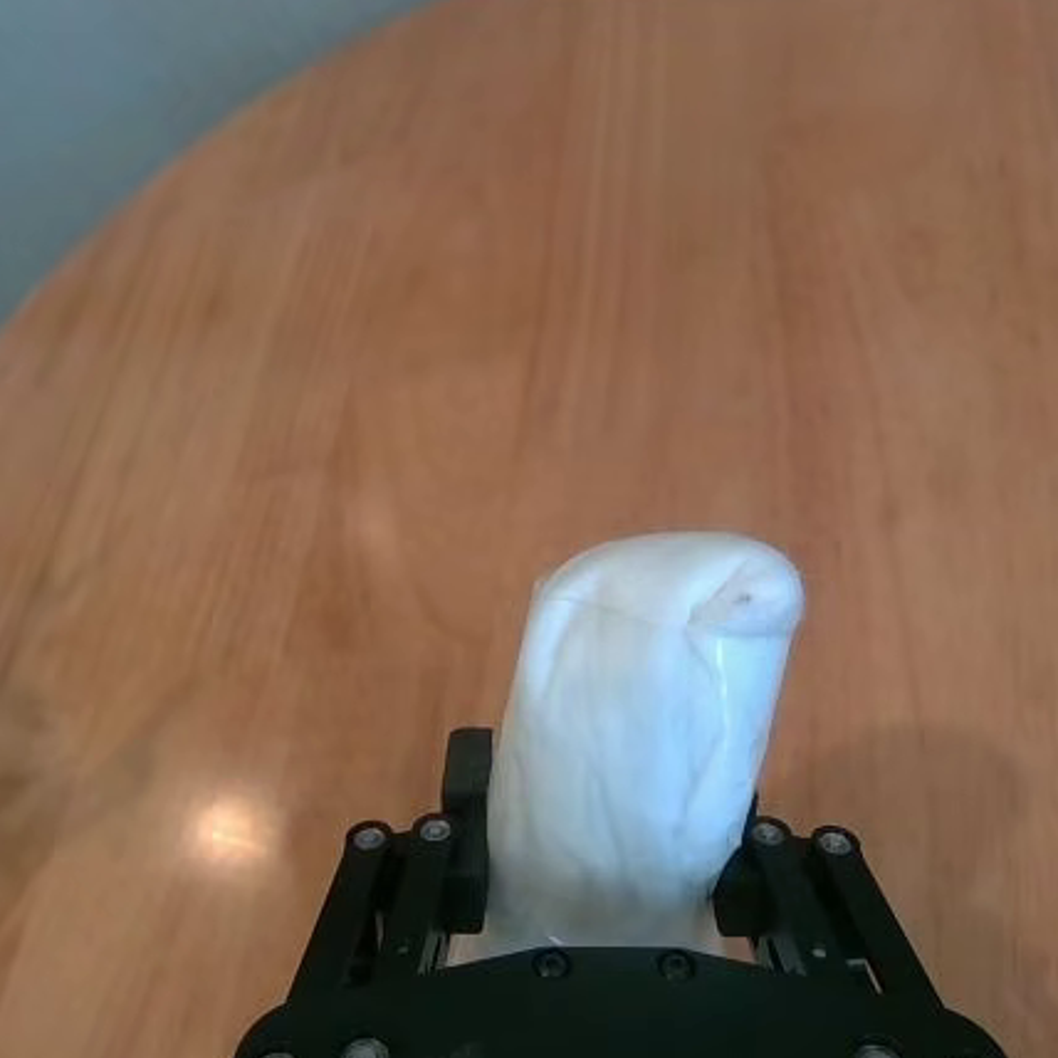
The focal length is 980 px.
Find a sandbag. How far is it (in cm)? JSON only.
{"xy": [641, 688], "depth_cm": 13.2}
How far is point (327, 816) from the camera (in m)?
0.275
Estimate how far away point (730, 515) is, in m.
0.267
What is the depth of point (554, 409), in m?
0.315
